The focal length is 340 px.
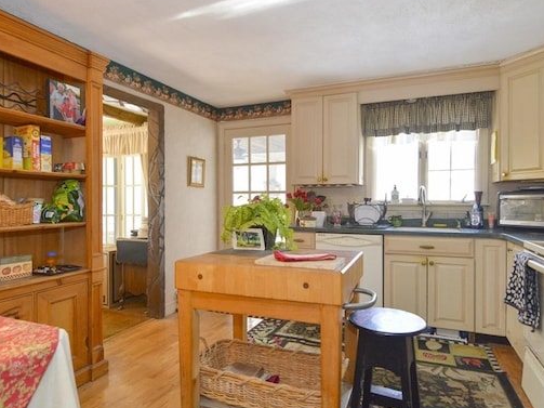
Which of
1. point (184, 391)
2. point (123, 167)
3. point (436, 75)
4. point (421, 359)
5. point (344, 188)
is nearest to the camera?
point (184, 391)

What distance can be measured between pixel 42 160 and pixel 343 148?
259cm

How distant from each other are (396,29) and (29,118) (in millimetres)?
2446

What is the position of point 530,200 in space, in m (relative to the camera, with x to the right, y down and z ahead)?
(2.03, -0.02, 2.70)

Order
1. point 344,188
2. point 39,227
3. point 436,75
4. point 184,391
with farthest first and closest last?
point 344,188 > point 436,75 > point 39,227 > point 184,391

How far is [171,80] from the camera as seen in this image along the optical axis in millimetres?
3428

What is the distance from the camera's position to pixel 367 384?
168 centimetres

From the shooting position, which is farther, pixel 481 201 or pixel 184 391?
pixel 481 201

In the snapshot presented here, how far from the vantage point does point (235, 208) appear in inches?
72.0

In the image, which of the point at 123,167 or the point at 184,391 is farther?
the point at 123,167

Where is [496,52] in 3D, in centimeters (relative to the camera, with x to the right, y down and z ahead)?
(179, -121, 274)

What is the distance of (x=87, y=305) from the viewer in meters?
2.38

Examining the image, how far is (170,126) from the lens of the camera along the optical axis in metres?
3.66

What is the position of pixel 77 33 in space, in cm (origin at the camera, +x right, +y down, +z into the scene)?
(-137, -120, 241)

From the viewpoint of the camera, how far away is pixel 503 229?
294cm

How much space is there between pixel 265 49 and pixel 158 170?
1.63m

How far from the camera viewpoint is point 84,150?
2469 millimetres

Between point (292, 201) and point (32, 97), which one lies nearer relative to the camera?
point (32, 97)

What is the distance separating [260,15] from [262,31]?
8.8 inches

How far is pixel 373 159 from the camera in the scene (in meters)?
3.74

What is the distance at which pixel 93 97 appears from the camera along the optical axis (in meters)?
2.42

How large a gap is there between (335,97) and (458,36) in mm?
1272

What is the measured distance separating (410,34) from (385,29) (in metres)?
0.21
